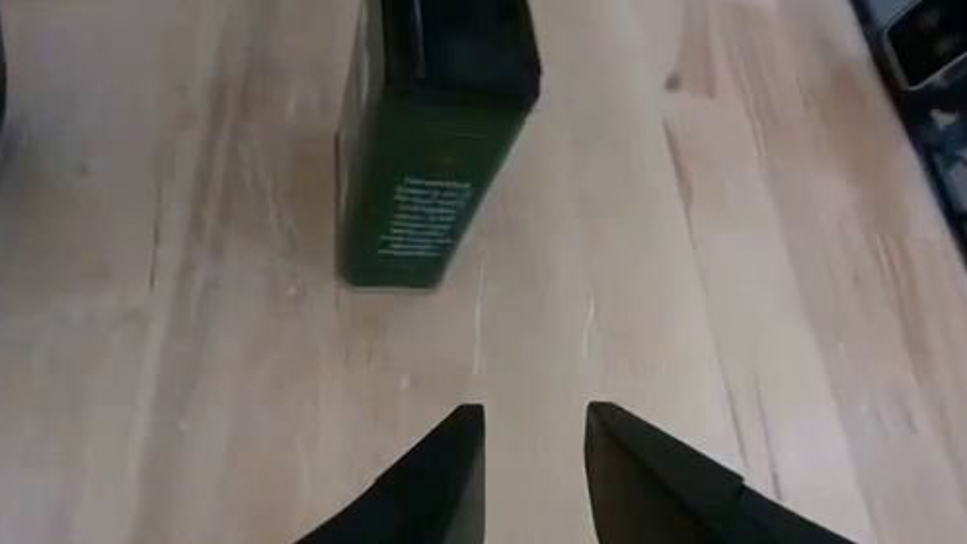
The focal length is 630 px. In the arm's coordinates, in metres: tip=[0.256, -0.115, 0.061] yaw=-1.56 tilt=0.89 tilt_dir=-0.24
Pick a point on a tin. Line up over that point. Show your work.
Tin: at (425, 184)
Spot straight below the gripper: (426, 518)
Gap right in the picture ≈ -0.015 m
Gap up in the picture ≈ 0.065 m
Picture right, in the arm's axes = (cos(yaw), sin(yaw)) = (cos(-1.56), sin(-1.56)) = (0.011, -1.000)
Picture up, in the arm's axes = (-sin(yaw), cos(yaw)) = (1.000, 0.011)
Move = gap right · picture right + gap up · picture up = -0.015 · (0.011, -1.000) + 0.065 · (1.000, 0.011) = (0.065, 0.016) m
New position = tip + move = (0.256, -0.115) + (0.065, 0.016) = (0.321, -0.099) m
Length of the move = √(0.065² + 0.016²) = 0.067 m
Already lined up (within 0.02 m)? 0.067 ≥ 0.02, so no
